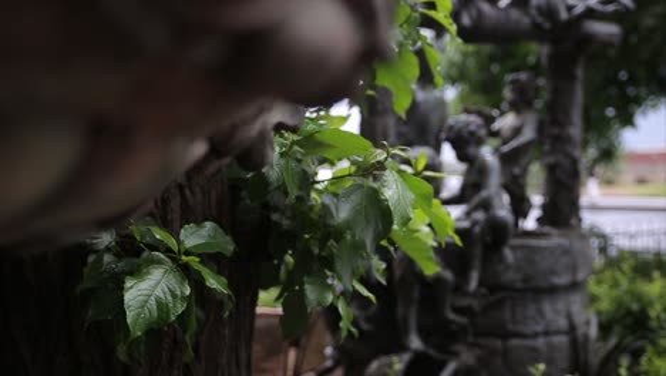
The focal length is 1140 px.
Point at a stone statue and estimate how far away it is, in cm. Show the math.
Pixel: (478, 195)
Endpoints: (470, 116), (477, 286)
Span in pixels = √((477 - 470)² + (286 - 116)²) = 170 px
Physical span ≈ 71.5 cm
Depth = focal length · physical span / span in pixels = 1140 · 71.5 / 170 = 479.5 cm
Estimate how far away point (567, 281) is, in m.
5.116
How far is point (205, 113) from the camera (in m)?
2.022
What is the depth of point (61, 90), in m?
1.990
